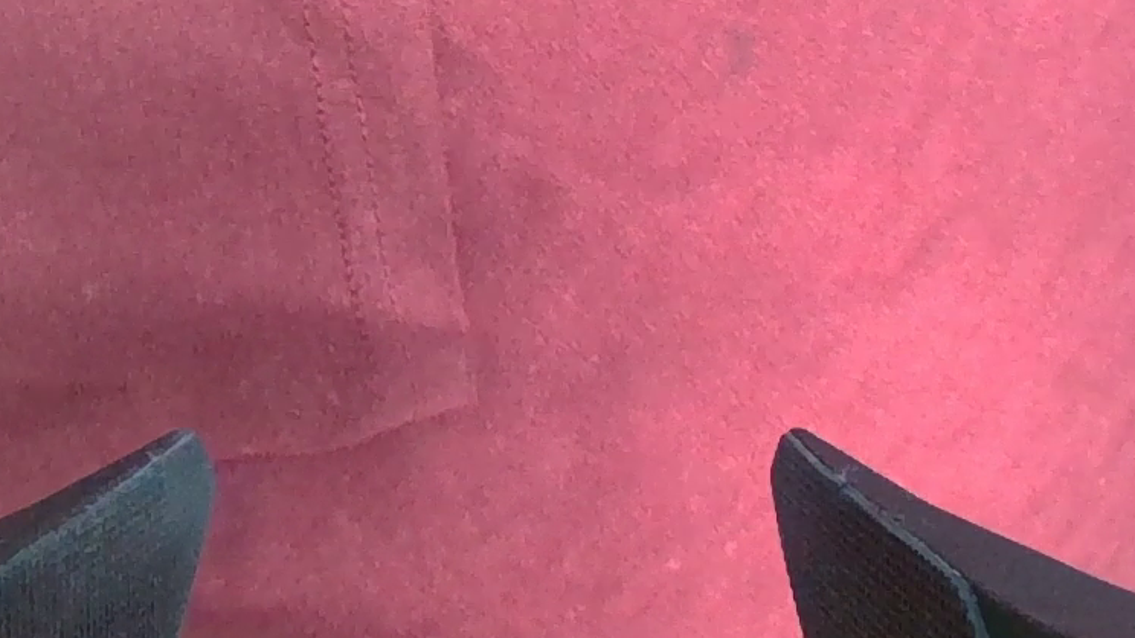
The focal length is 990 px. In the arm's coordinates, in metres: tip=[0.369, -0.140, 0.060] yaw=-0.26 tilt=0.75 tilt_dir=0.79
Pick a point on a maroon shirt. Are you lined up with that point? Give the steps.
Maroon shirt: pixel (485, 136)
Spot straight below the gripper: (400, 381)
Error right in the image ≈ 0.017 m
Error up in the image ≈ 0.046 m
Image right, in the arm's axes = (cos(yaw), sin(yaw)) = (cos(-0.26), sin(-0.26)) = (0.966, -0.257)
Image up, in the arm's axes = (-sin(yaw), cos(yaw)) = (0.257, 0.966)
Move = error right · image right + error up · image up = 0.017 · (0.966, -0.257) + 0.046 · (0.257, 0.966) = (0.028, 0.040) m
New position = tip + move = (0.369, -0.140) + (0.028, 0.040) = (0.397, -0.100) m
Length of the move = √(0.028² + 0.040²) = 0.049 m
Lined up (within 0.02 m)? 0.049 ≥ 0.02, so no
